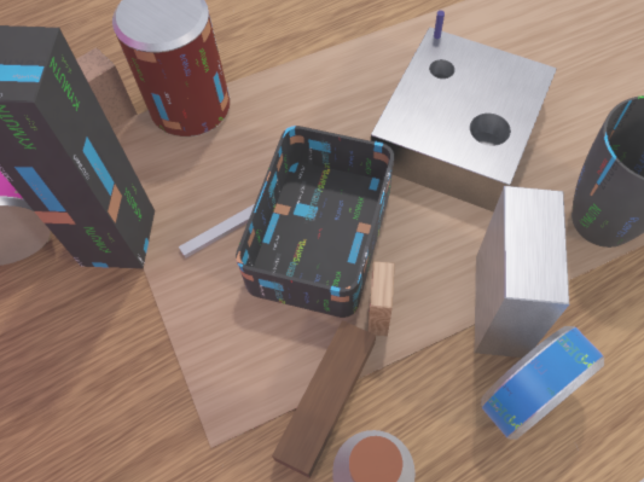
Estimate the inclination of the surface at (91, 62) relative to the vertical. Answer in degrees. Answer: 90°
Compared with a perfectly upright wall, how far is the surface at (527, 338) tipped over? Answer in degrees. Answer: 0°
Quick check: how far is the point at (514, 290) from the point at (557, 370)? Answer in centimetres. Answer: 5.7 cm
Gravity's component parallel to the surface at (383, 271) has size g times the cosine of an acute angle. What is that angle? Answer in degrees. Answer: 90°
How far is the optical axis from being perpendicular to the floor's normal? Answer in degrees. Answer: 61°
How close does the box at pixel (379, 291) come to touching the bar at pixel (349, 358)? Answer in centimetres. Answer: 0.4 cm
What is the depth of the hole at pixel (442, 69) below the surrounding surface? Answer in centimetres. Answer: 1.8 cm
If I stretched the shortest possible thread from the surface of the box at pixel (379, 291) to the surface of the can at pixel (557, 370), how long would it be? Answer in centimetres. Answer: 8.4 cm
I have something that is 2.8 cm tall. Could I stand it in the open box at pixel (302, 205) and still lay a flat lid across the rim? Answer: Yes
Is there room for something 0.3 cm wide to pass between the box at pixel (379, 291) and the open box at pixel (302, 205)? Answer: Yes
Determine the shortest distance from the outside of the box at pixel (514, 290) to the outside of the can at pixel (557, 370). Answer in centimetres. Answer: 0.5 cm
